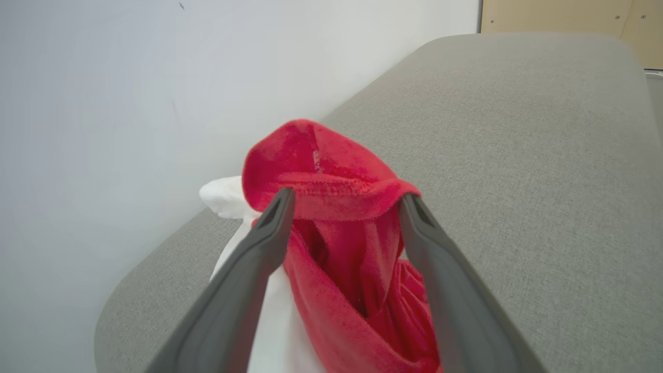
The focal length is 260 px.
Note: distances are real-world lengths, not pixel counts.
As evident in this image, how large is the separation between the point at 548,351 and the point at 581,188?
0.186 metres

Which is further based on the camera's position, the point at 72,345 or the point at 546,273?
the point at 72,345

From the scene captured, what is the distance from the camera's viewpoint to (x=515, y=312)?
19.2 cm

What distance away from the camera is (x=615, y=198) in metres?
0.247

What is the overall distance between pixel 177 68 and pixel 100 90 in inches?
3.75

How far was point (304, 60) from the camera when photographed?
483mm

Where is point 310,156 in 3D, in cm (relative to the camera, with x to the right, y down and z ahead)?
(-1.1, -1.4, 13.2)

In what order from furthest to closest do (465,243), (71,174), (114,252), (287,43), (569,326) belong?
(287,43), (114,252), (71,174), (465,243), (569,326)

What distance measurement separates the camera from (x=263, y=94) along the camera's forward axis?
0.451m

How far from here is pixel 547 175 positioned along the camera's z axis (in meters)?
0.284

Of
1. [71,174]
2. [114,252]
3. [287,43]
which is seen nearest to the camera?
[71,174]

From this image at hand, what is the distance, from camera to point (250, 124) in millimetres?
452

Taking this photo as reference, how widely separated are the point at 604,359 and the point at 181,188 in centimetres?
50.6

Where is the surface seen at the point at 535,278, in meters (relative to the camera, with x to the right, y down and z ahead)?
(0.169, 0.079, 0.207)

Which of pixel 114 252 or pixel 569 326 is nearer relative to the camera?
pixel 569 326

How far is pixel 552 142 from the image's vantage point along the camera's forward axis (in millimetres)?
318

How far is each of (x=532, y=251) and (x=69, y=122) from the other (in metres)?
0.509

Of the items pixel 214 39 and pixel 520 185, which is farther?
pixel 214 39

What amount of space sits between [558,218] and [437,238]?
250 millimetres

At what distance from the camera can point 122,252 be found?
0.370 metres

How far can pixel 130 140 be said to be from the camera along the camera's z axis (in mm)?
339

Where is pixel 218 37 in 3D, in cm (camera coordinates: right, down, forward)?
(-16.4, -21.3, 36.6)

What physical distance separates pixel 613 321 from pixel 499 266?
0.268ft
